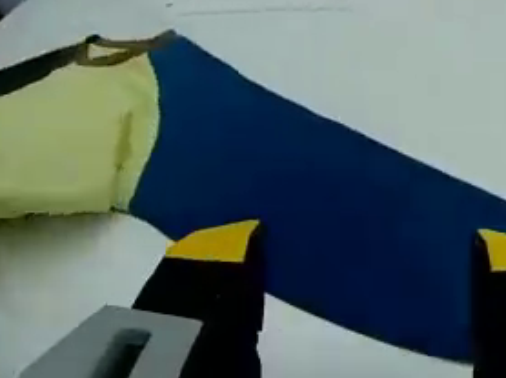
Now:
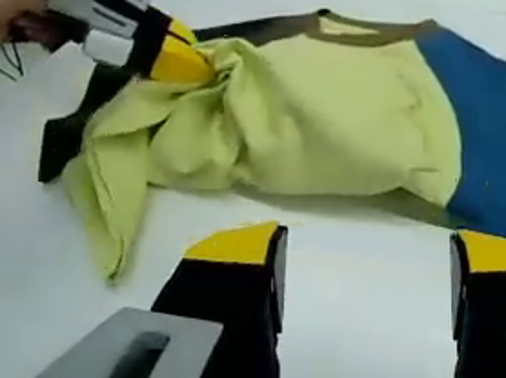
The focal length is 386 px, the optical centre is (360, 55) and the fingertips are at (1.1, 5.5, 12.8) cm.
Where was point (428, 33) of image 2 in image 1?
[163, 44]
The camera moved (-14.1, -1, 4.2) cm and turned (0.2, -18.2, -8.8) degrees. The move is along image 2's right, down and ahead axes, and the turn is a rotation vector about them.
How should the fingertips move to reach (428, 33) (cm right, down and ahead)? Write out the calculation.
In image 1: (163, 44)
Lens distortion: too large to triangulate
Estimated depth ≈ 36.6 cm
Right of the camera = (x - centre x) · depth / focal length = (428 - 360) · 36.6 / 386 = 6.4 cm
Down from the camera = (y - centre y) · depth / focal length = (33 - 55) · 36.6 / 386 = -2.1 cm
From the fingertips = (right, down, depth) - fingertips = (6.4, -2.1, 36.6) - (1.1, 5.5, 12.8) = (5.3, -7.6, 23.8) cm
Between the fingers? no
